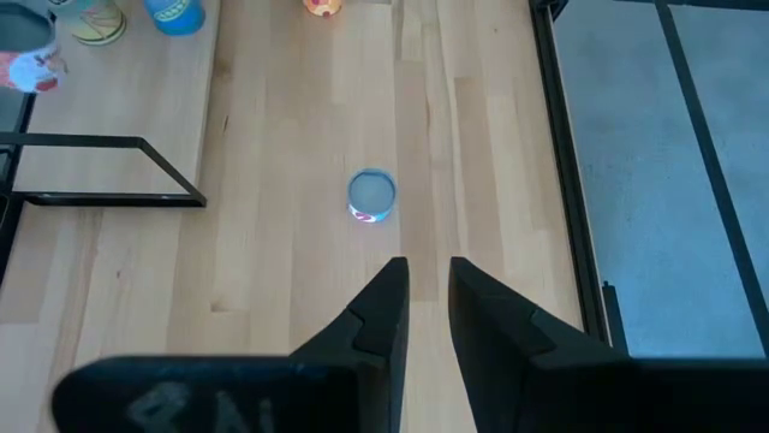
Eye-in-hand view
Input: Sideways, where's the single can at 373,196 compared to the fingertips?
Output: From here, 1.0 in left.
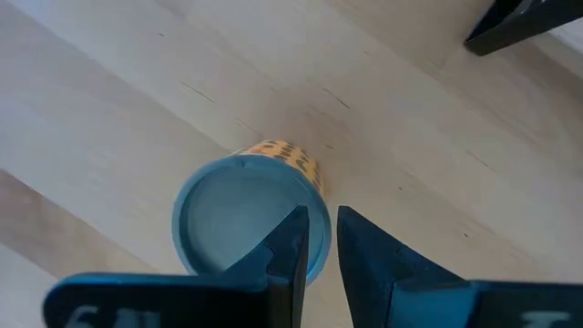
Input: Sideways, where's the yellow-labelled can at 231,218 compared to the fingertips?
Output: From here, 1.5 in left.
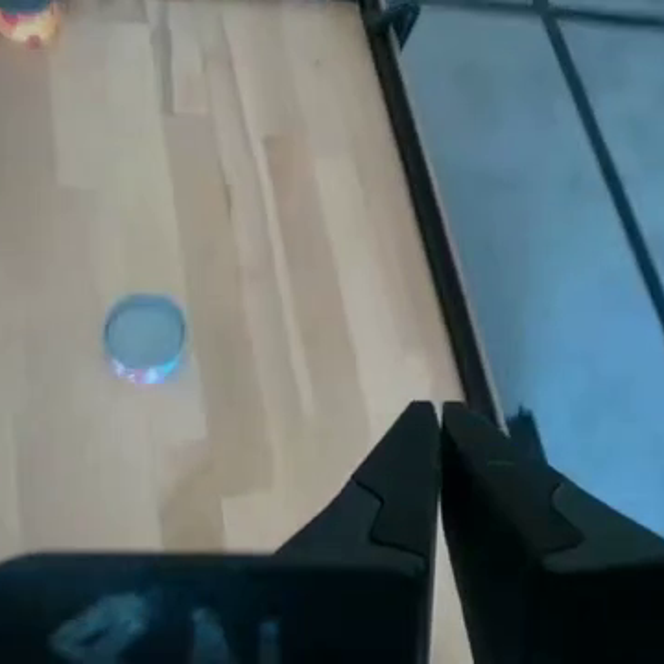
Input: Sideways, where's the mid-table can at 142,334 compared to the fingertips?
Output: From here, 7.6 in left.
